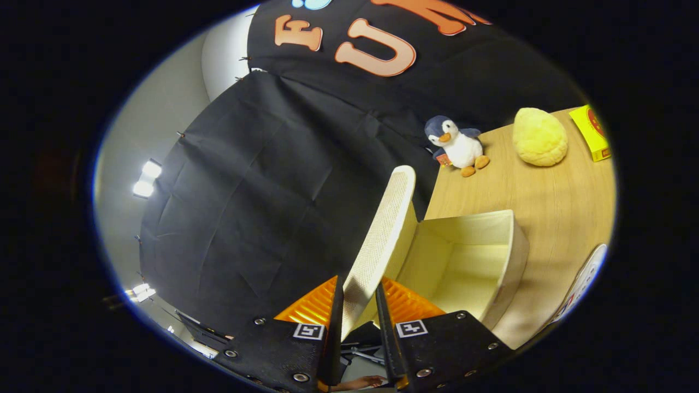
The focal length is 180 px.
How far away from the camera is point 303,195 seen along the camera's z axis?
0.794m

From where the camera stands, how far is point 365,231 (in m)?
0.869

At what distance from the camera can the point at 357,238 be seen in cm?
85.2

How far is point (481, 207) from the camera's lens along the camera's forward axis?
15.41 inches

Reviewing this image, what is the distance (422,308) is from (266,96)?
1158 millimetres

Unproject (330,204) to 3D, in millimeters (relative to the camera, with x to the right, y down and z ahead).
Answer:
(-113, 4, 827)

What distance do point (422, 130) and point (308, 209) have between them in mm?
717

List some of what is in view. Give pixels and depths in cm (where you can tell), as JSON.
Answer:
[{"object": "plush penguin", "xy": [457, 146], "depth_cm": 43.6}, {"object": "round yellow plush", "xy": [539, 136]}, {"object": "white shoe", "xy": [584, 281]}, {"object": "wooden table", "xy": [551, 191]}, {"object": "yellow carton", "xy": [591, 132]}, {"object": "cream storage box", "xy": [494, 262], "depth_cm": 27.6}]

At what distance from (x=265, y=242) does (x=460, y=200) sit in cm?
78.2

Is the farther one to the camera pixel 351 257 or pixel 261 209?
pixel 351 257

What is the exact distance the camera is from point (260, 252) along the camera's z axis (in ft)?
2.291

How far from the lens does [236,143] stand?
2.328 ft

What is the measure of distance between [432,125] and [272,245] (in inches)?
31.67

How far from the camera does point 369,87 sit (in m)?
0.667

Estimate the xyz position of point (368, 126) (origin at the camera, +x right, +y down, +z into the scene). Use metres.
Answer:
(0.068, -0.455, 0.850)

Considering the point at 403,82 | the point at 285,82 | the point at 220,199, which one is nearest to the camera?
the point at 403,82

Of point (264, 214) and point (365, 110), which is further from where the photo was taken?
point (365, 110)

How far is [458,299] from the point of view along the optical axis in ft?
0.968
